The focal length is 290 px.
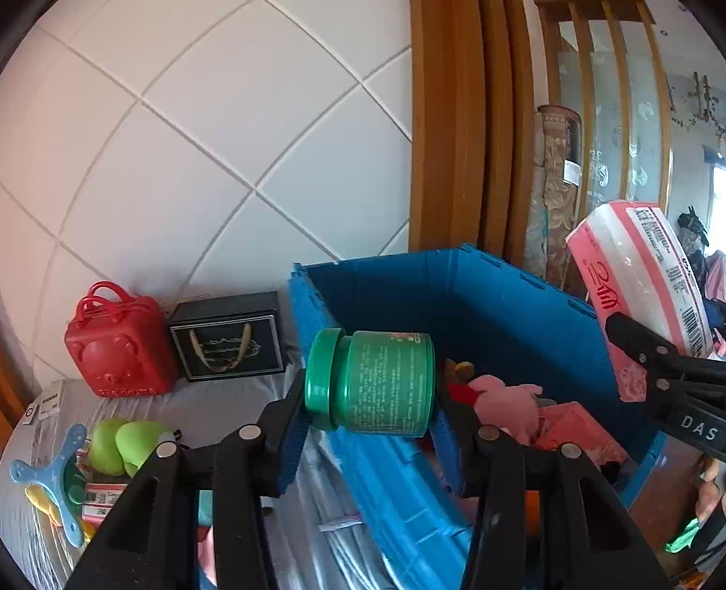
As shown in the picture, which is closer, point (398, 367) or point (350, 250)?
point (398, 367)

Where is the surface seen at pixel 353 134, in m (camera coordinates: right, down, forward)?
(-0.026, -0.438, 0.707)

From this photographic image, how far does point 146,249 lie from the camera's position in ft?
1.894

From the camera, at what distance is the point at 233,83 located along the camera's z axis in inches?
20.27

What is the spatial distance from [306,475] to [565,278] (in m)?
1.318

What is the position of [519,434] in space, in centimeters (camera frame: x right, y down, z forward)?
(18.6, 16.5, 27.9)

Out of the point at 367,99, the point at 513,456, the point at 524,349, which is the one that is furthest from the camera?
the point at 367,99

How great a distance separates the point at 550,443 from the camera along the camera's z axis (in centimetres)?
26.8

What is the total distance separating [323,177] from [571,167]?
97.0cm

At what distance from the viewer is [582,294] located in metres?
1.225

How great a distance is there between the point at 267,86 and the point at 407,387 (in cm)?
76.3

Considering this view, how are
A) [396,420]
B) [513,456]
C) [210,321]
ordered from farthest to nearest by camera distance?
[210,321] → [396,420] → [513,456]

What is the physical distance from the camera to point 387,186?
81.0 centimetres

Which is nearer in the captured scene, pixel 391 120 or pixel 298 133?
pixel 298 133

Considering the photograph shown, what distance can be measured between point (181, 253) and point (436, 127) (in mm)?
747

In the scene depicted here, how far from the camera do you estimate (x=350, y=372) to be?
0.098 m

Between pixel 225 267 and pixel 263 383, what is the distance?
1.027 feet

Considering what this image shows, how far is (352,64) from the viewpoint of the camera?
61.1 cm

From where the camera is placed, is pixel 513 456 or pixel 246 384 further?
pixel 246 384

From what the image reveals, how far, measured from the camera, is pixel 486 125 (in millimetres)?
731

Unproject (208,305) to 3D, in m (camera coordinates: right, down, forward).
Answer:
(-0.377, 0.024, 0.638)

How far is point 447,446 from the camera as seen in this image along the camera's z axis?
78 mm

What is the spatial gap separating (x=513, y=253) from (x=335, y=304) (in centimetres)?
73.7
